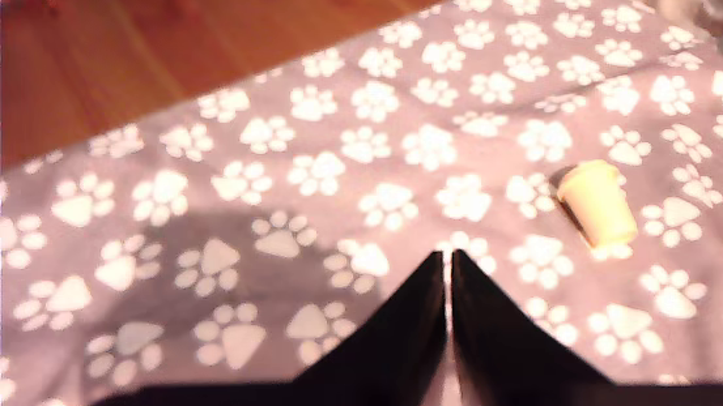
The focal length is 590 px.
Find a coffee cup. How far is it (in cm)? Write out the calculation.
Pixel: (599, 200)
Endpoints: (577, 164), (607, 249)
Span in the image = √((607 − 577)² + (249 − 164)²) = 90 px
Physical span ≈ 4.9 cm
Distance from the camera = focal length × physical span ÷ span in the image = 590 × 4.9 ÷ 90 = 32.1 cm
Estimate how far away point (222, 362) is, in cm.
26.9
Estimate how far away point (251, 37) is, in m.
0.443
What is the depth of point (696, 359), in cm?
28.7
